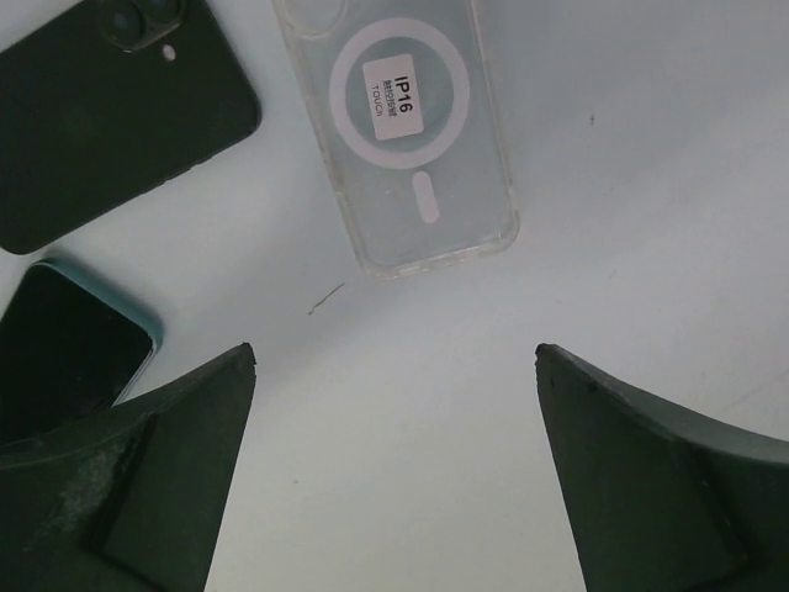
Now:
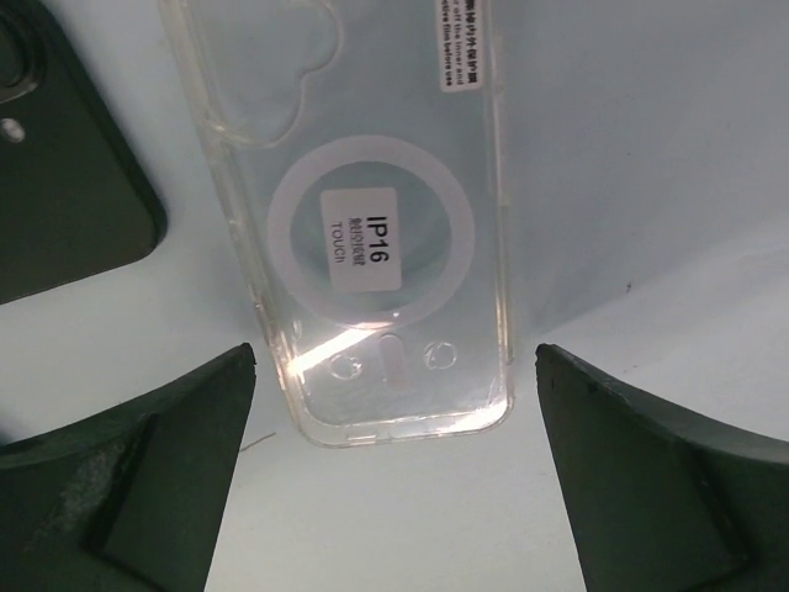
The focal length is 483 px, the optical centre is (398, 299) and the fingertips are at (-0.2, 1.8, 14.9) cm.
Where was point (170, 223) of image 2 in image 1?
[267, 104]
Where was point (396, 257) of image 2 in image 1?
[417, 106]
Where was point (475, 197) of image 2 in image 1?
[466, 55]
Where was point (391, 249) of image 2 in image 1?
[413, 101]
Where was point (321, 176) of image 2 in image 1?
[361, 53]
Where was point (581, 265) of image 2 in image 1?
[550, 102]
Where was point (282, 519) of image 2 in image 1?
[357, 361]
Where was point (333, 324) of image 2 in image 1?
[380, 167]
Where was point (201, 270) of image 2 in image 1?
[288, 138]
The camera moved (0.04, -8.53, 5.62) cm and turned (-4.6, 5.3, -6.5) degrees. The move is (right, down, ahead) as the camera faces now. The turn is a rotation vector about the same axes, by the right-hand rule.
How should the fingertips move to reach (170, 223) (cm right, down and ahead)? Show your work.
In image 1: (267, 104)
Lens distortion: small
Without the rotation = (267, 104) rotated by (4.6, -5.3, 6.5) degrees = (239, 33)
Disparity in y = 33 − 223 = -190 px
Pixels from centre = 33 − 299 = -266 px
Depth = (focal length × move down − pixels from centre × move ahead) ÷ disparity = (483 × (-8.53) − (-266) × 5.62) ÷ (-190) = (-4119.99 − (-1494.92)) ÷ (-190) = -2625.07 ÷ (-190) = 13.8 cm
Right of the camera = (x − centre x) × depth ÷ focal length = (170 − 398) × 13.8 ÷ 483 = -6.5 cm
Down from the camera = (y − centre y) × depth ÷ focal length = (223 − 299) × 13.8 ÷ 483 = -2.2 cm
Offset = (right, down, depth) − fingertips = (-6.5, -2.2, 13.8) − (-0.2, 1.8, 14.9) = (-6.3, -4.0, -1.1) cm
Is that point where the fingertips would close? no
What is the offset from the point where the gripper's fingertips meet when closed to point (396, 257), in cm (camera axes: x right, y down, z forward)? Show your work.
In image 1: (417, 106)
Lens distortion: small
Without the rotation = (417, 106) rotated by (4.6, -5.3, 6.5) degrees = (397, 61)
Disparity in y = 61 − 257 = -196 px
Pixels from centre = 61 − 299 = -238 px
Depth = (focal length × move down − pixels from centre × move ahead) ÷ disparity = (483 × (-8.53) − (-238) × 5.62) ÷ (-196) = (-4119.99 − (-1337.56)) ÷ (-196) = -2782.43 ÷ (-196) = 14.2 cm
Right of the camera = (x − centre x) × depth ÷ focal length = (396 − 398) × 14.2 ÷ 483 = -0.1 cm
Down from the camera = (y − centre y) × depth ÷ focal length = (257 − 299) × 14.2 ÷ 483 = -1.2 cm
Offset = (right, down, depth) − fingertips = (-0.1, -1.2, 14.2) − (-0.2, 1.8, 14.9) = (0.1, -3.0, -0.7) cm
Is that point where the fingertips would close? no
